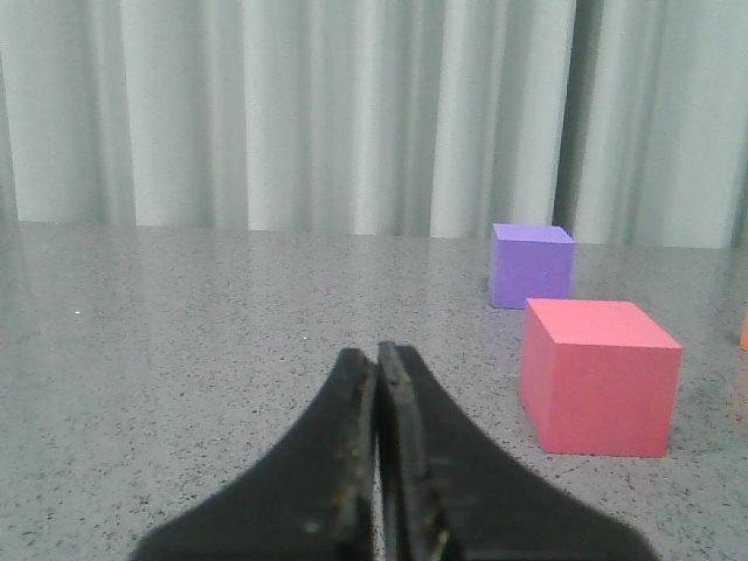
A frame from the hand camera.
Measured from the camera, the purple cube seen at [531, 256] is 46.7 centimetres away.
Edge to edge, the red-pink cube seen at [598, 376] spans 8.1 centimetres.
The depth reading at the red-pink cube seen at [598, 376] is 27.7 centimetres.
